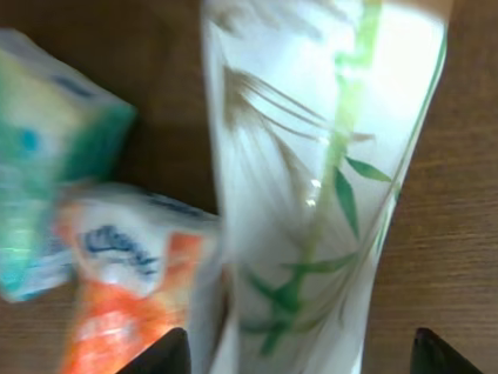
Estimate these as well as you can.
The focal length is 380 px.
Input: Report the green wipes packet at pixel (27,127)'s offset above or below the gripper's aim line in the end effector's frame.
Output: Up: 4.7 centimeters.
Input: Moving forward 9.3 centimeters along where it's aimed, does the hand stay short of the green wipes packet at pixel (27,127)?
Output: No.
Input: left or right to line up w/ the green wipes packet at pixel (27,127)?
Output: Left.
